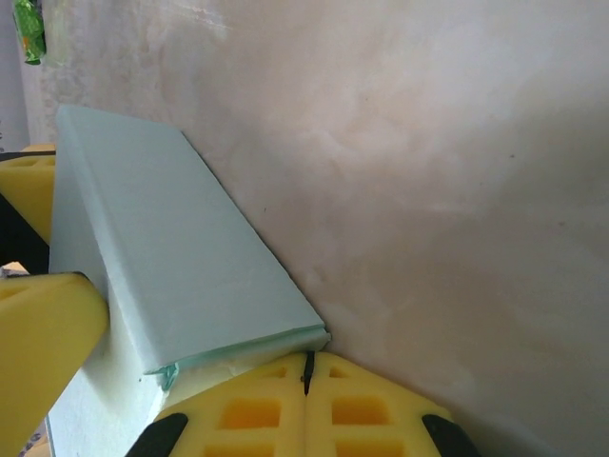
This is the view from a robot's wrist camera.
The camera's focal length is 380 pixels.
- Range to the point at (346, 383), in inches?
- 2.9in.
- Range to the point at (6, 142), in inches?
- 24.1in.
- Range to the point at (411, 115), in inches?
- 2.7in.
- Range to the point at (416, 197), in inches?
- 2.7in.
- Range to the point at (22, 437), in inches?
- 3.0in.
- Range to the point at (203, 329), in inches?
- 2.9in.
